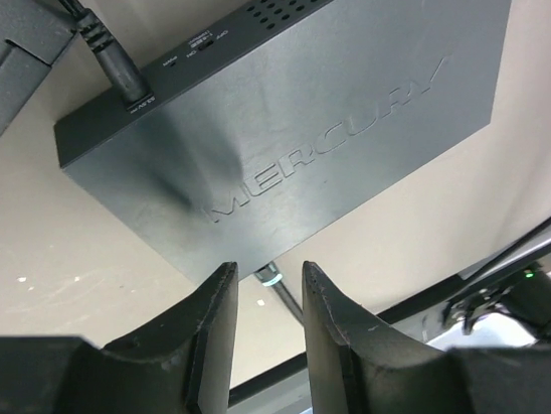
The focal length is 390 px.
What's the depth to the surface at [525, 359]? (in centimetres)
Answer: 3 cm or so.
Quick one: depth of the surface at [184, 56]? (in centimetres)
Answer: Roughly 12 cm from the viewpoint.
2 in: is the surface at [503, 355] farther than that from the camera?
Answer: no
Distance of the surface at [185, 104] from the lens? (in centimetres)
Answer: Looks like 11 cm.
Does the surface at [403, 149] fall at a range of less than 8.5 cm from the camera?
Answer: no
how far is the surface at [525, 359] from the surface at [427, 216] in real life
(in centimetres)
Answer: Close to 27 cm.
